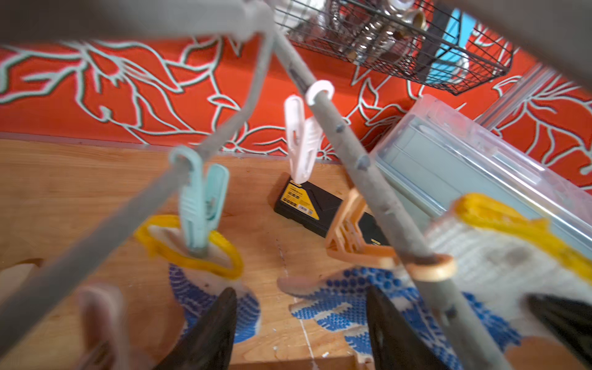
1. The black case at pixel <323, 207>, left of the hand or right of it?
That's right.
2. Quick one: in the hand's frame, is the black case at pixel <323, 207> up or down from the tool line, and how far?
In gripper coordinates, the vertical correction needed to align with the black case at pixel <323, 207> is 14.4cm down.
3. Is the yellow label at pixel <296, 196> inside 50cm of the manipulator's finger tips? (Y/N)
Y
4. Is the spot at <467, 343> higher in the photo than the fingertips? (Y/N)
N.
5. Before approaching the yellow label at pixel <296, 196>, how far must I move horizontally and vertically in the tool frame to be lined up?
It's 0.5cm left and 12.4cm down in the gripper's frame.
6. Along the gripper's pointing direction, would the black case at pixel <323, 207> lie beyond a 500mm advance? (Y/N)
N
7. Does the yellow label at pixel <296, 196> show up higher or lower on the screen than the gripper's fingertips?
In the shot, the yellow label at pixel <296, 196> appears higher than the gripper's fingertips.
